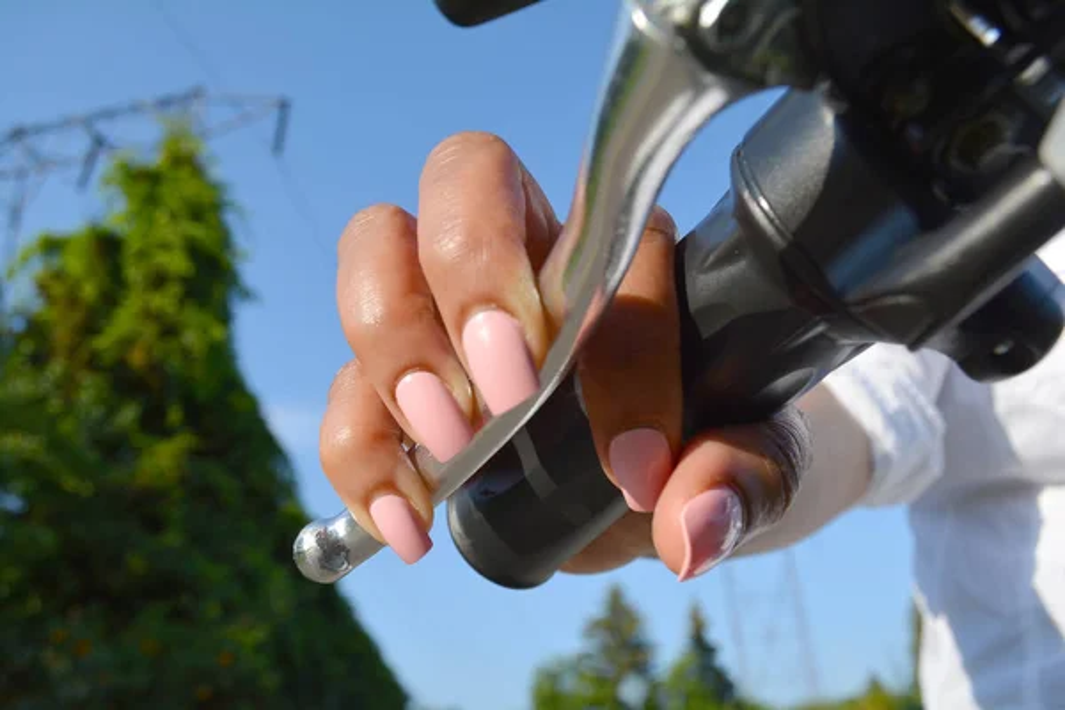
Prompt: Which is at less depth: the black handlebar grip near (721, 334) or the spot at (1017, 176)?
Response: The spot at (1017, 176)

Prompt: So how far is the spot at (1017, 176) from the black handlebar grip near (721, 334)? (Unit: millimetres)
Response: About 69 mm

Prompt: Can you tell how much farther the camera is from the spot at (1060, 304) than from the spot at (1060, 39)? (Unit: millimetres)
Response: About 37 mm

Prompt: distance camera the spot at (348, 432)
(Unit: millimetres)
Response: About 334 mm

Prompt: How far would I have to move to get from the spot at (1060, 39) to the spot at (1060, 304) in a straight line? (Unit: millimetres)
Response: About 56 mm

